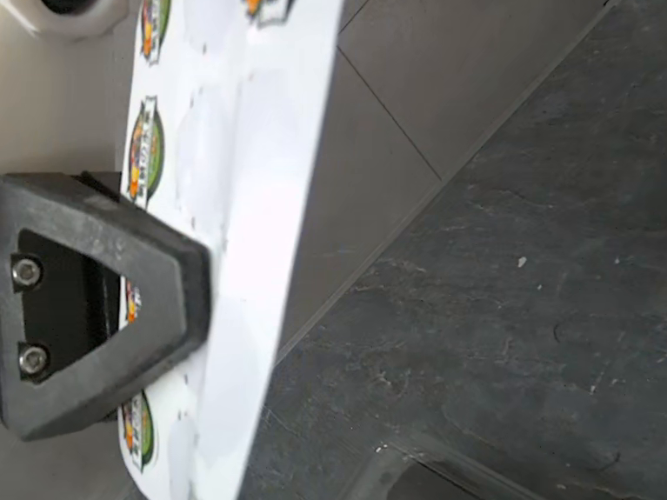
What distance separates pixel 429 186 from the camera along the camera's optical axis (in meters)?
0.78

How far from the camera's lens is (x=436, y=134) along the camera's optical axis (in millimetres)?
765

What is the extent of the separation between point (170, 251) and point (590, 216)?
0.51 metres

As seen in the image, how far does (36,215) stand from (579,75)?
65.3 centimetres

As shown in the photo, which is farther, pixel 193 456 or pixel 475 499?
pixel 475 499

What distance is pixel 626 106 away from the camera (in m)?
0.62

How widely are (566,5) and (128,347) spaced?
79.4 centimetres

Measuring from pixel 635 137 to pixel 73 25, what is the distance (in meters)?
0.53

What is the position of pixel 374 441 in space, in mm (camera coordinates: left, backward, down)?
(-28, -534, 155)

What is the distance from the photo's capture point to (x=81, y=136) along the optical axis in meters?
0.17

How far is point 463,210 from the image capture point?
65.8cm

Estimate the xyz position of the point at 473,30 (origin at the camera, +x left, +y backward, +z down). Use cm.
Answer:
(-14.4, -74.7, -23.3)

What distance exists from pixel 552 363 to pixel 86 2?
42.7 centimetres

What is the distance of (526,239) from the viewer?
0.58 metres

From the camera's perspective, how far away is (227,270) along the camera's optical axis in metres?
0.09

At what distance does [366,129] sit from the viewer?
2.371 ft

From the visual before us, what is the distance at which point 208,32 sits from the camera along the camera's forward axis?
0.09m

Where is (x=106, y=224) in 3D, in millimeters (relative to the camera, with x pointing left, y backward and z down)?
(45, -109, -5)

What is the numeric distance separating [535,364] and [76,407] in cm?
43.1
